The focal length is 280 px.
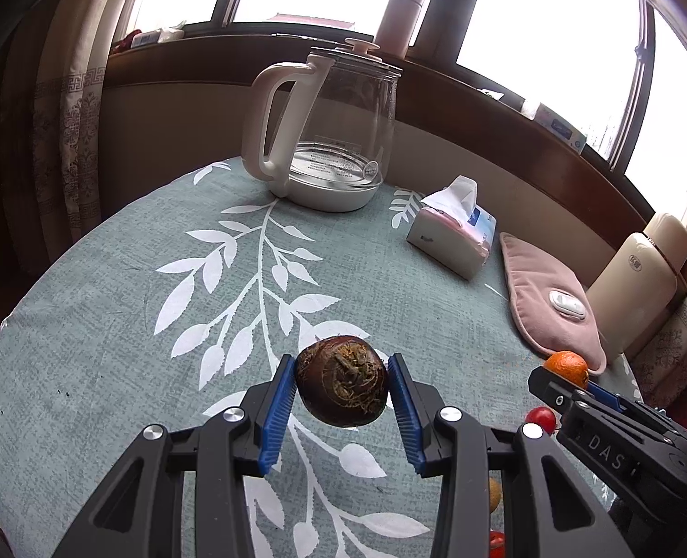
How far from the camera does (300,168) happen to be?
0.980 ft

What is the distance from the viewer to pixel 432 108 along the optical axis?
1.320 feet

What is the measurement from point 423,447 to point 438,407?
19mm

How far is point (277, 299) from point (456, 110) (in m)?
0.435

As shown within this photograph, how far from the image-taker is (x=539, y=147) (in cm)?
37.6

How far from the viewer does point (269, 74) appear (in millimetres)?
200

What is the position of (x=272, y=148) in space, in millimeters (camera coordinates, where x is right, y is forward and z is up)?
(-80, 289, 151)

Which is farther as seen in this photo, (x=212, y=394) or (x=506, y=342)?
(x=506, y=342)

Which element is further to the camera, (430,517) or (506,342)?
(506,342)

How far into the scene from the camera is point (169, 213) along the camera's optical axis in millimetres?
225

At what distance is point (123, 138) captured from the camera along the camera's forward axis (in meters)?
0.510

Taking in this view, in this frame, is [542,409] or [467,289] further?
[467,289]

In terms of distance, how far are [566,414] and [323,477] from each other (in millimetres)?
138

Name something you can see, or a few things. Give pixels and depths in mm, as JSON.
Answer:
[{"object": "dark brown round fruit", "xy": [343, 380], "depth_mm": 103}]

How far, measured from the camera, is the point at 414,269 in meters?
0.273

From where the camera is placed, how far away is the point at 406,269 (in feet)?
0.880

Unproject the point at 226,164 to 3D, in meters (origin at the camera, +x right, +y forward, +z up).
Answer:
(-0.162, 0.345, 0.161)

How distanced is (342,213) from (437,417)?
29.3 centimetres
